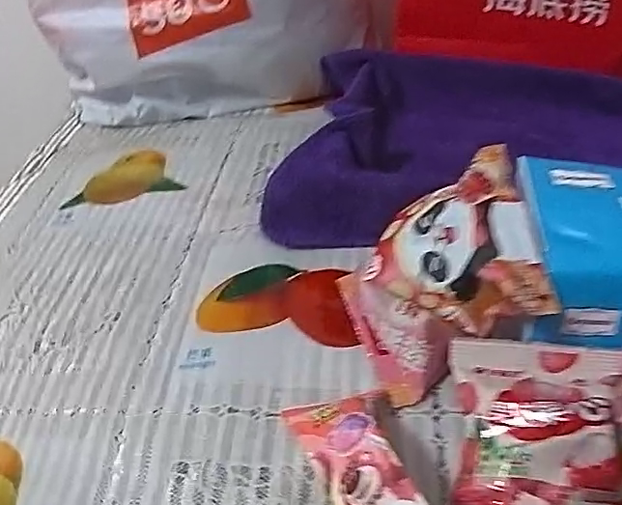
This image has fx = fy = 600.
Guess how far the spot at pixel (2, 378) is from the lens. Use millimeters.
262 mm
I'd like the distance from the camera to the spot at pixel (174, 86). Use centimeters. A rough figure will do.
44 cm
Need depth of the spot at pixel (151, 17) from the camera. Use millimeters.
405 mm
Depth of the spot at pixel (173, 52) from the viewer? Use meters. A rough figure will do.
0.42 m
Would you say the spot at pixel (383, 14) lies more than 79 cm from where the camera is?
No
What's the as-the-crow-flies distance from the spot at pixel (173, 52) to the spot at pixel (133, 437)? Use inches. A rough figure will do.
11 in
